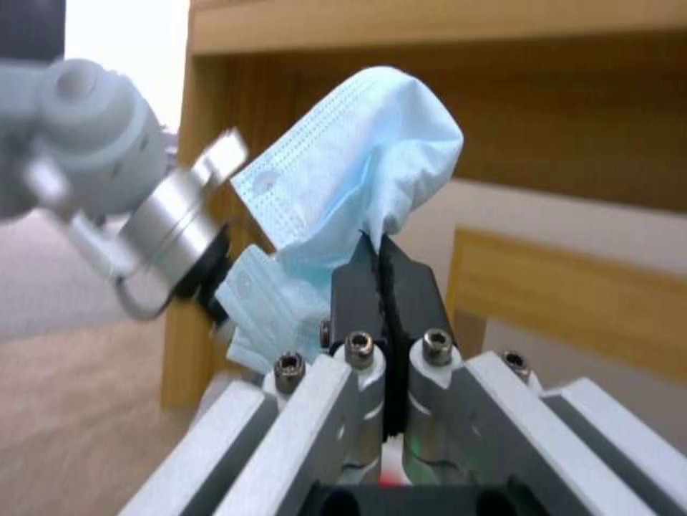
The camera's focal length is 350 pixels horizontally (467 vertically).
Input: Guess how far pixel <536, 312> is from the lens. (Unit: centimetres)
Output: 46.7
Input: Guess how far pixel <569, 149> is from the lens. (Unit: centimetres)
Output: 70.7
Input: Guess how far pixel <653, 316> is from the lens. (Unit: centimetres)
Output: 40.7
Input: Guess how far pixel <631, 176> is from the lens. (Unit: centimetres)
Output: 65.9
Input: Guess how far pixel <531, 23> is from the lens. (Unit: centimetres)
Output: 44.7
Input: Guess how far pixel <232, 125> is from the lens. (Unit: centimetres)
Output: 90.7
